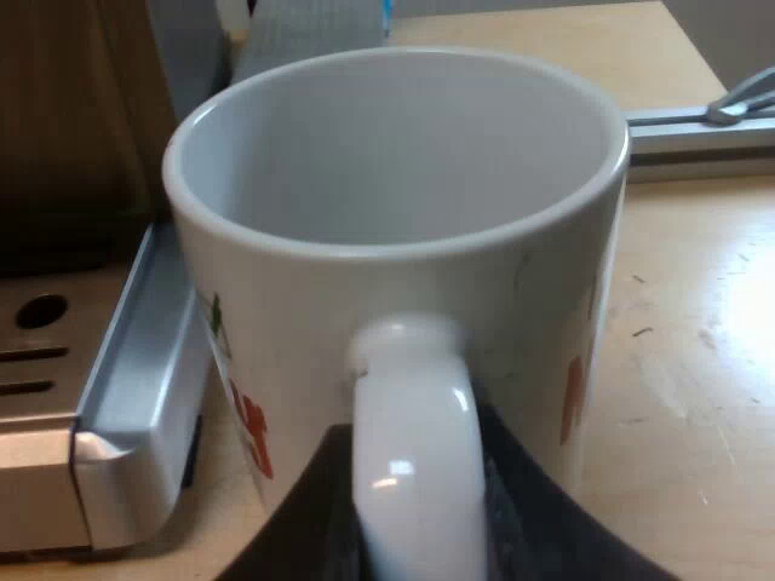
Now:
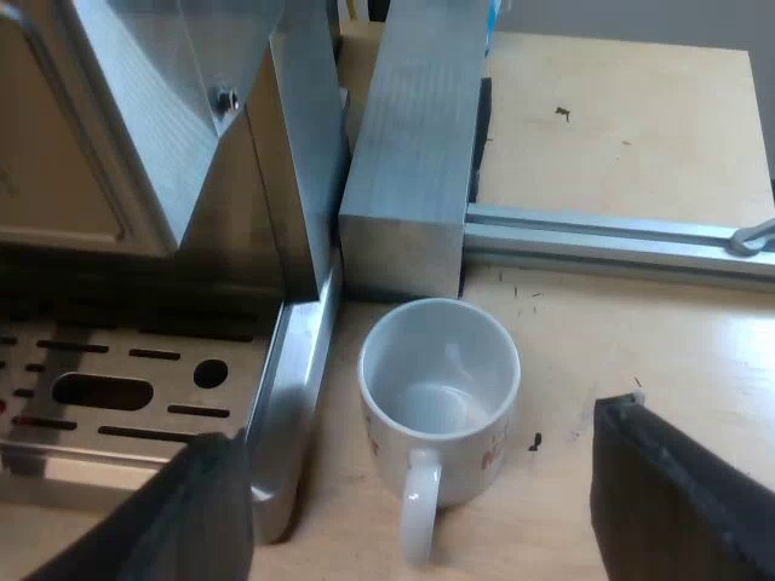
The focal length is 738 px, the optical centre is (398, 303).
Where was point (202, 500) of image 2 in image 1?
on the gripper
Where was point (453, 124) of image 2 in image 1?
[351, 27]
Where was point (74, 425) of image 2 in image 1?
out of view
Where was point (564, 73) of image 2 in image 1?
[475, 38]
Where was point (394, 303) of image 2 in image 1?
hidden
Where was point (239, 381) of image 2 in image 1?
[84, 314]
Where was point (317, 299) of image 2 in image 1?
hidden
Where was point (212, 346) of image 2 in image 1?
[44, 282]
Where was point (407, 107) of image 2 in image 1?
[294, 22]
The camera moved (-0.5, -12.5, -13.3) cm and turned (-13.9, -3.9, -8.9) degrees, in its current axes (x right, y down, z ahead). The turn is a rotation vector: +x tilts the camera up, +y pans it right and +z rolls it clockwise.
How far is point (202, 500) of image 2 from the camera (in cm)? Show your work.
In image 1: it moves with the camera, so can't triangulate
Depth by eye ≈ 9.2 cm
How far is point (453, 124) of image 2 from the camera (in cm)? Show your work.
In image 1: (351, 27)
Lens distortion: small
Corrected for the turn = (351, 27) rotated by (13.9, 3.9, 8.9) degrees = (463, -202)
Parallax in y = -202 − 124 = -326 px
Pixels from centre = -202 − 303 = -505 px
Depth = (focal length × move down − pixels from centre × move ahead) ÷ parallax = (738 × (-12.5) − (-505) × (-13.3)) ÷ (-326) = (-9225 − 6716.5) ÷ (-326) = -15941.5 ÷ (-326) = 48.9 cm
